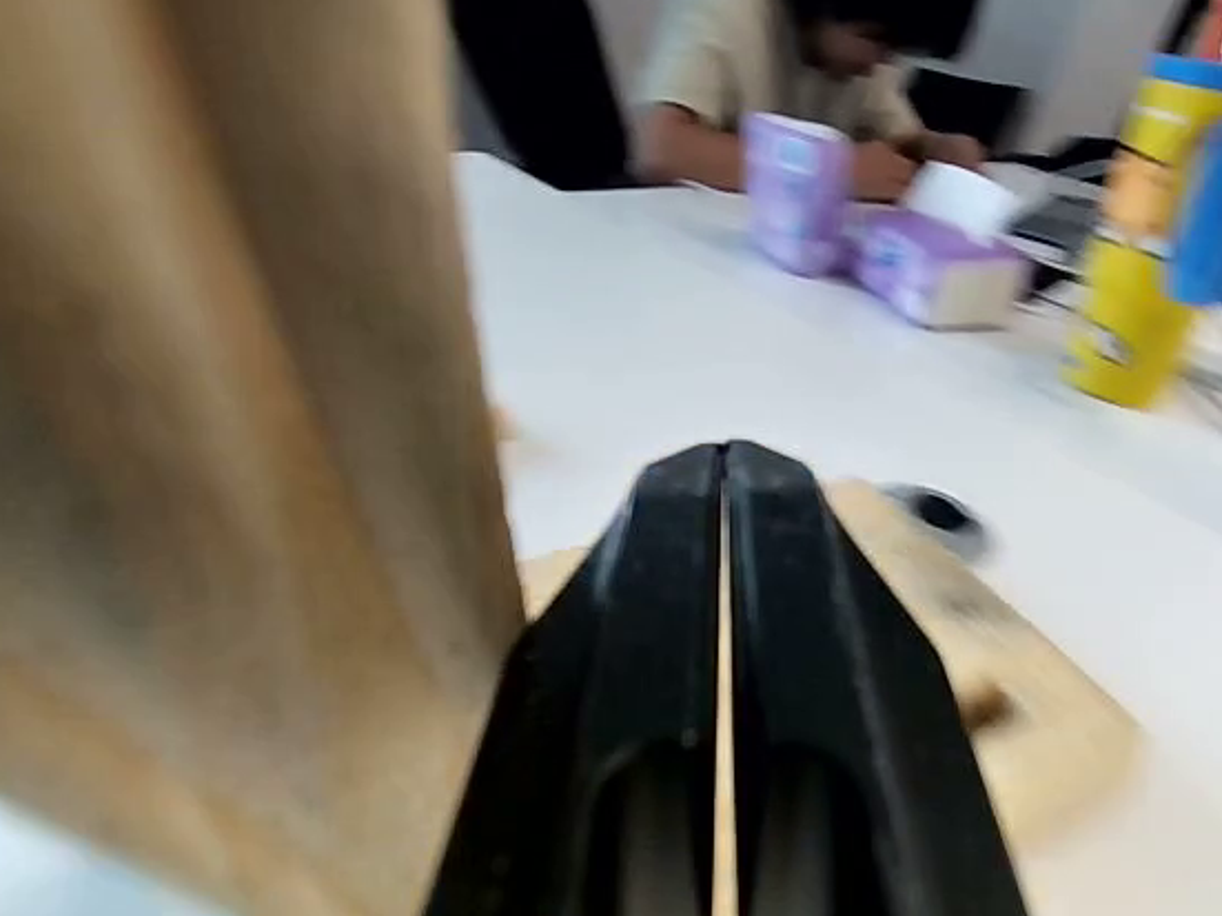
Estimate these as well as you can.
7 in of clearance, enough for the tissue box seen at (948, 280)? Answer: Yes.
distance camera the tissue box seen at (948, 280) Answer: Roughly 21.5 in.
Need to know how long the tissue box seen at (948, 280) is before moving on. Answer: Roughly 5.5 in.
